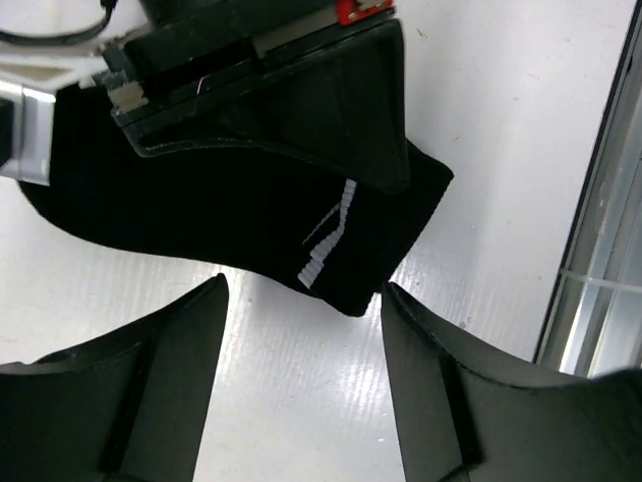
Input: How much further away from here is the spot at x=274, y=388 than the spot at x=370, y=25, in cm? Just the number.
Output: 9.5
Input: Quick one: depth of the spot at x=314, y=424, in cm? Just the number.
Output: 22.8
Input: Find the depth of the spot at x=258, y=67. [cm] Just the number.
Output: 12.7
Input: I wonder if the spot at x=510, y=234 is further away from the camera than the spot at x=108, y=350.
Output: Yes
